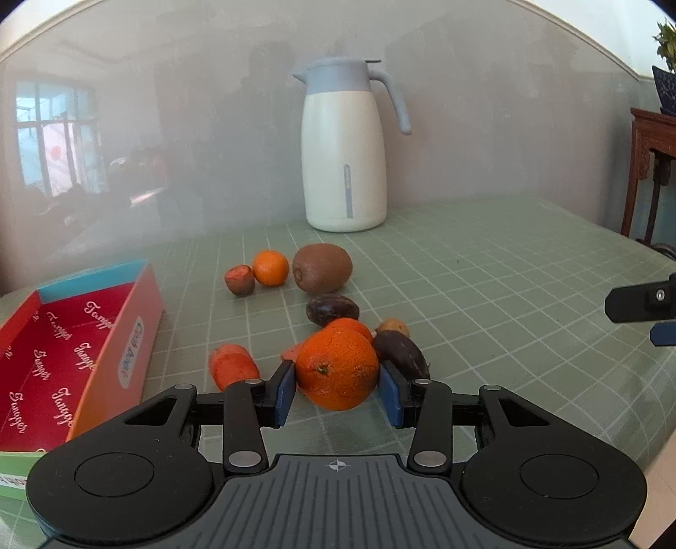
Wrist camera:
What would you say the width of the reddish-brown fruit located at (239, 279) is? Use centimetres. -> 3.1cm.
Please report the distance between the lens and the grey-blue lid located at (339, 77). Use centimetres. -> 36.9cm.
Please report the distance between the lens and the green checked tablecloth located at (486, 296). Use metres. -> 0.289m.
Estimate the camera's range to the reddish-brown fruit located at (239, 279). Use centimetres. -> 30.6cm.
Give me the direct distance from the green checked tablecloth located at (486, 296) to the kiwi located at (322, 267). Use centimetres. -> 16.3cm.
